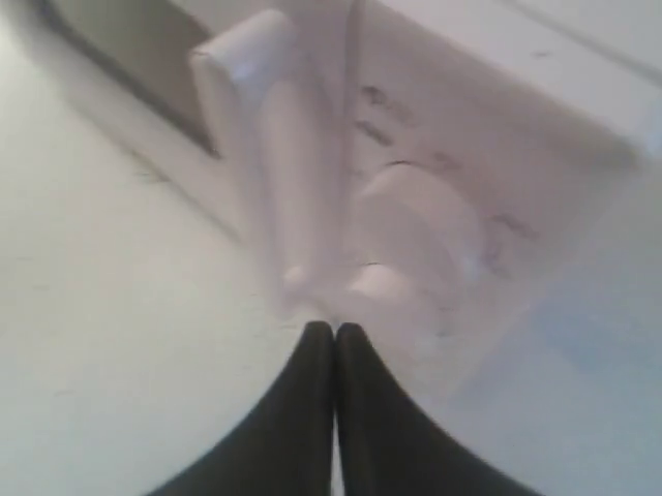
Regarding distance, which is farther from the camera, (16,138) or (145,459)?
(16,138)

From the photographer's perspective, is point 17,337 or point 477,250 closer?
point 477,250

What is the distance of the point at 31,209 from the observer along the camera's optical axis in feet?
1.251

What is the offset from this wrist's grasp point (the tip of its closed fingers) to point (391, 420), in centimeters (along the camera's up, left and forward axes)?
(0.2, -1.0, -4.2)

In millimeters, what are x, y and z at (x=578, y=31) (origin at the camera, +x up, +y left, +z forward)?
(47, -60, 125)

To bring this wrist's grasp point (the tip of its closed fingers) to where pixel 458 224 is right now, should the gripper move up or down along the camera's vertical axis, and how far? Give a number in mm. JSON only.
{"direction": "up", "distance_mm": 32}

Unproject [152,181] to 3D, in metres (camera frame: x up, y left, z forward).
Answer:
(0.035, 0.139, 0.402)

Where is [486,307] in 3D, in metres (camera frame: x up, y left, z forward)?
(-0.034, -0.066, 0.216)

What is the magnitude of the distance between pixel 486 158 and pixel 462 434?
22.2 centimetres

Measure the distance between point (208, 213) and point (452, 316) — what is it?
22.2cm

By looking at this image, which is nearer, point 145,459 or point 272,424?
point 272,424

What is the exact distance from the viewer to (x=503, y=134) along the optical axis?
0.144m

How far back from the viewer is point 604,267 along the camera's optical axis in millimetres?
388

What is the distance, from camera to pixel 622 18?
12.8 centimetres

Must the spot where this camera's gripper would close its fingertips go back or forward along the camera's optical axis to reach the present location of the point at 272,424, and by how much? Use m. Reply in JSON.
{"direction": "back", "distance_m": 0.045}

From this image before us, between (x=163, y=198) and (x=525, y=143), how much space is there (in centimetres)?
31.2

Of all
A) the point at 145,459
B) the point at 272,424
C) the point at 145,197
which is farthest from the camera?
the point at 145,197

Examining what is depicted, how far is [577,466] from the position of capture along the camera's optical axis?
1.010ft

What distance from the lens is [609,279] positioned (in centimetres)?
38.3

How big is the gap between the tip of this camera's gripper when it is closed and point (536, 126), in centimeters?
8.1

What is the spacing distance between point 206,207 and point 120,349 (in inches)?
4.57

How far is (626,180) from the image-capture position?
0.130 m

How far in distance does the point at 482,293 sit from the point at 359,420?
143 mm

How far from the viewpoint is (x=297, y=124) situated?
182 millimetres

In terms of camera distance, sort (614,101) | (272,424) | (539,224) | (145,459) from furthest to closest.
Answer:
(145,459) → (539,224) → (614,101) → (272,424)

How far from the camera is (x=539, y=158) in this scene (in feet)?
0.462

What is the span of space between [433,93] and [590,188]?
5.0 cm
